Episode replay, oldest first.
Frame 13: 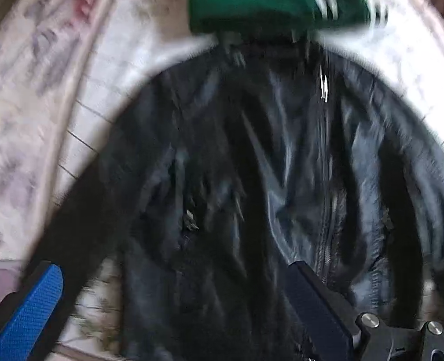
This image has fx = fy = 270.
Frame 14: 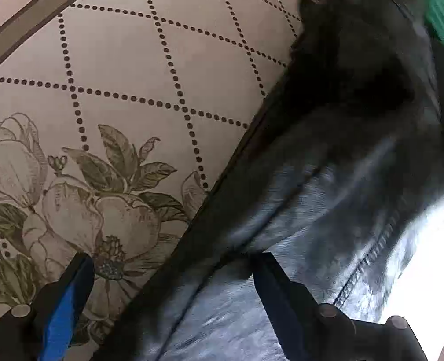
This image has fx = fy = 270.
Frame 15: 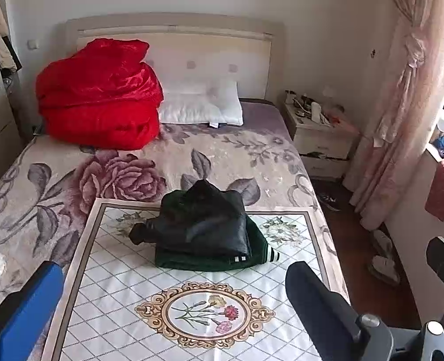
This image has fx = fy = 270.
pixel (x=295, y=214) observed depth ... 1.013 m
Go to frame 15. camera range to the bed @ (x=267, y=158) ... 1.259 m
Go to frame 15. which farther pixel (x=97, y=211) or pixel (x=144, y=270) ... pixel (x=97, y=211)
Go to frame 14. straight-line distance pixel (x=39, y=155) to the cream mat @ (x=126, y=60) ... 0.088 m
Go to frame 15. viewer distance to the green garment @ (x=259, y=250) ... 0.805 m
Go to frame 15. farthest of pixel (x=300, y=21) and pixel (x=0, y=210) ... pixel (x=300, y=21)
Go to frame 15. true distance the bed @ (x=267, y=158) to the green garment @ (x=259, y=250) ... 0.561 m
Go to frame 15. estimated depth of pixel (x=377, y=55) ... 1.434 m
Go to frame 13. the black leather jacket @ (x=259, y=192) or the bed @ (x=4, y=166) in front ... the black leather jacket
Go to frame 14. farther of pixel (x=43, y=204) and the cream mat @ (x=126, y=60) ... the cream mat @ (x=126, y=60)
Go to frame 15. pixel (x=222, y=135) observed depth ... 1.363 m
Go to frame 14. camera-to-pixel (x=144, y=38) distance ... 0.174 m
